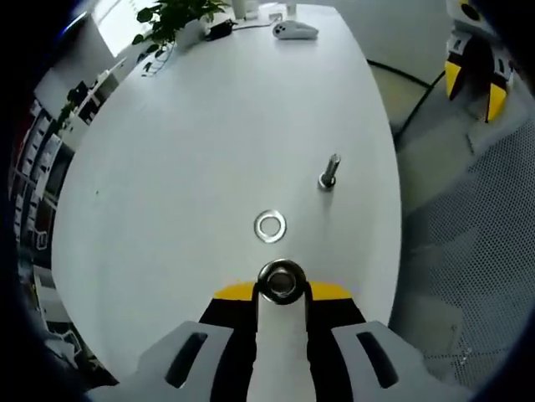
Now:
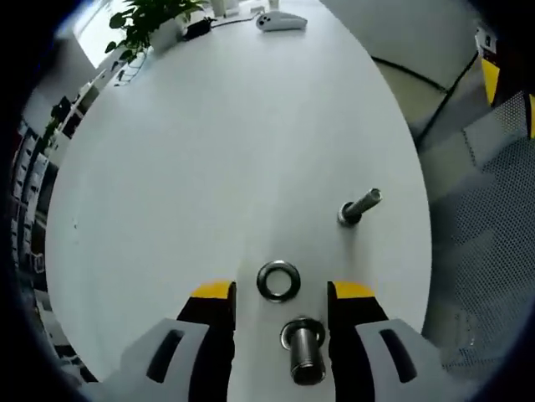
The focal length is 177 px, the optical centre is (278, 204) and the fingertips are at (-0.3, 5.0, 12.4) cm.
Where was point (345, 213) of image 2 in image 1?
[322, 179]
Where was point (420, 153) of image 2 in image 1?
[398, 149]
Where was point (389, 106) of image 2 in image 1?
[374, 106]
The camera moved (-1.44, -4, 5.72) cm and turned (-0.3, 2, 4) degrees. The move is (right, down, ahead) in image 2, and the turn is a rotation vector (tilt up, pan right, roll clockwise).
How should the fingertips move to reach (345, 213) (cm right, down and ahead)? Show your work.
Same point in image 1: (322, 179)
Lens distortion: small
With the camera's turn undone = (322, 179) rotated by (0.3, -2, -4) degrees = (314, 175)
Parallax in y = 175 − 213 = -38 px
Pixels from centre = 175 − 204 = -29 px
Depth = (focal length × move down − pixels from centre × move ahead) ÷ parallax = (177 × (-4) − (-29) × 5.72) ÷ (-38) = (-708 − (-165.88)) ÷ (-38) = -542.12 ÷ (-38) = 14.3 cm
Right of the camera ≈ 5.7 cm
Down from the camera ≈ 0.8 cm
From the fingertips = (right, down, depth) − fingertips = (5.7, 0.8, 14.3) − (-0.3, 5.0, 12.4) = (6.0, -4.2, 1.9) cm
Would closing now pinch that exact spot? no
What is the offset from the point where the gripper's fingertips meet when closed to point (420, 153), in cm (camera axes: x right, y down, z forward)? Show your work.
Same point in image 1: (398, 149)
Lens distortion: too large to triangulate
Estimated depth ≈ 17.7 cm
Right of the camera ≈ 19.6 cm
Down from the camera ≈ -6.9 cm
From the fingertips = (right, down, depth) − fingertips = (19.6, -6.9, 17.7) − (-0.3, 5.0, 12.4) = (19.9, -11.9, 5.3) cm
Would closing now pinch that exact spot? no
